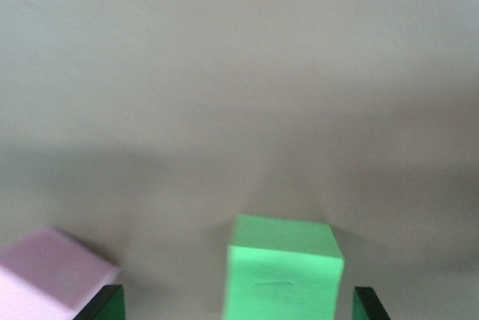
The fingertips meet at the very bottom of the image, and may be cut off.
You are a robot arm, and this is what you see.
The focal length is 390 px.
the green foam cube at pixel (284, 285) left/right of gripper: right
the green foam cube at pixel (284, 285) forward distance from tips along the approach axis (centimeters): 4.5
